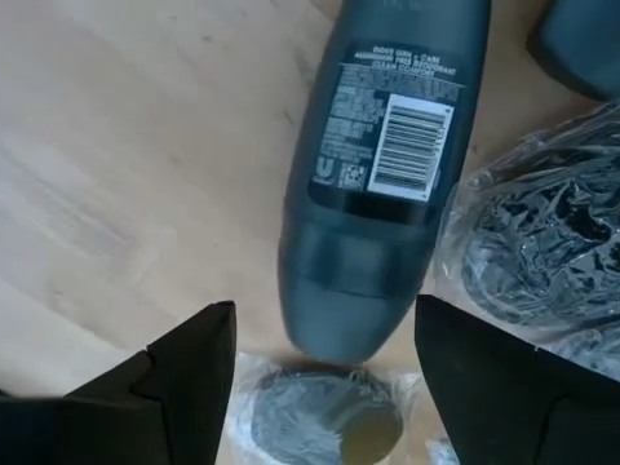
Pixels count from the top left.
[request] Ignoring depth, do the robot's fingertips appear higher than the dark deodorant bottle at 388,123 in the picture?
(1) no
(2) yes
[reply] (1) no
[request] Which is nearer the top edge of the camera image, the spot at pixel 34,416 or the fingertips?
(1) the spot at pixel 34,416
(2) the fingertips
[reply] (2) the fingertips
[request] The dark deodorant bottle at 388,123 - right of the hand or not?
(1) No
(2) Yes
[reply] (2) Yes
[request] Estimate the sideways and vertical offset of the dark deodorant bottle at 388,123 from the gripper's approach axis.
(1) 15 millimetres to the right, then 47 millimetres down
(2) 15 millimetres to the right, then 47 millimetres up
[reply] (2) 15 millimetres to the right, then 47 millimetres up
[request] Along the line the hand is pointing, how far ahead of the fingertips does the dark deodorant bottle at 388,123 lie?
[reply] 8 millimetres
